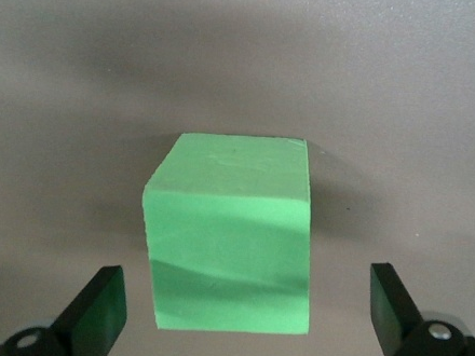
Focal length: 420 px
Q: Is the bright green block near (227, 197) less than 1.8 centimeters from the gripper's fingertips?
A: no
